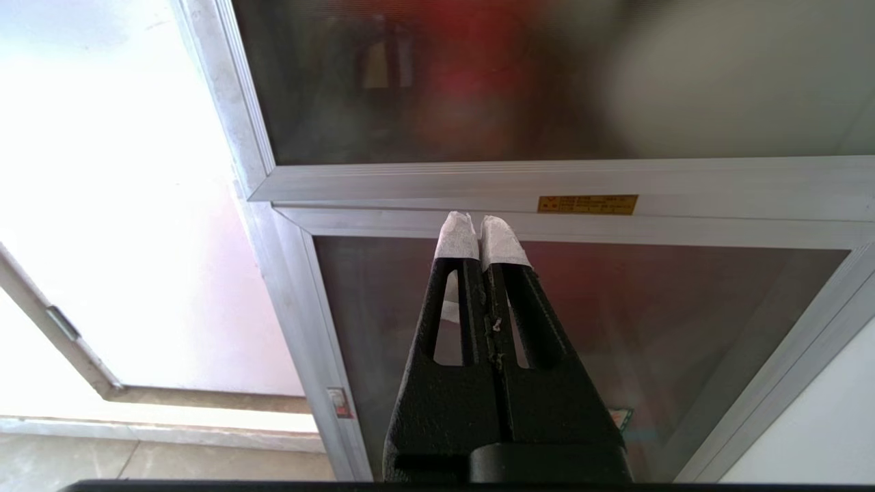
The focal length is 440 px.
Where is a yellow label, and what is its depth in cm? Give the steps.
Pixel: (588, 203)
Edges: (538, 205), (635, 205)
Apparent size = 635 − 538 = 97 px
True size ≈ 8.5 cm
Depth = focal length × true size ÷ apparent size = 440 × 8.5 ÷ 97 = 38.6 cm
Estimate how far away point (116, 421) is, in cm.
112.8
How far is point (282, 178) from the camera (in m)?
0.41
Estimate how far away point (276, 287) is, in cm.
50.0
